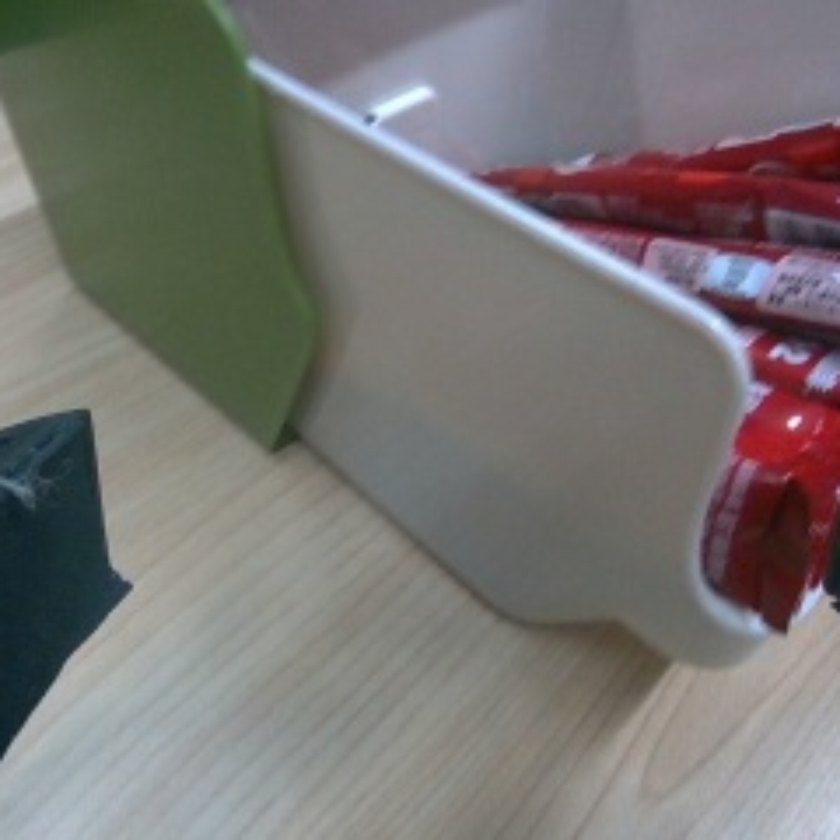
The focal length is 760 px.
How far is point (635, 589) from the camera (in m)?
0.142
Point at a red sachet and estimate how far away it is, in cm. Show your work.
Location: (733, 204)
Opposite edges: (737, 236), (742, 176)
Size in pixels = √((742 - 737)² + (236 - 176)²) = 60 px
True size ≈ 1.4 cm
Depth = focal length × true size / size in pixels = 760 × 1.4 / 60 = 17.7 cm
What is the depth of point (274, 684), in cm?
18.0
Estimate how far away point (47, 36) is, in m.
0.180
